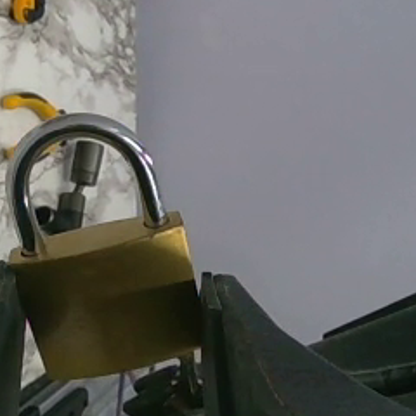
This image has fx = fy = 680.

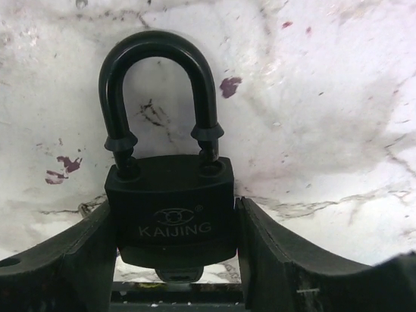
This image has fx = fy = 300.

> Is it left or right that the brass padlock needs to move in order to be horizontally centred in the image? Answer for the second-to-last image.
right
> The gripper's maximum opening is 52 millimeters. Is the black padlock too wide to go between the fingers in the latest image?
no
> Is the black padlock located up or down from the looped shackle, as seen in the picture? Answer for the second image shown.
down
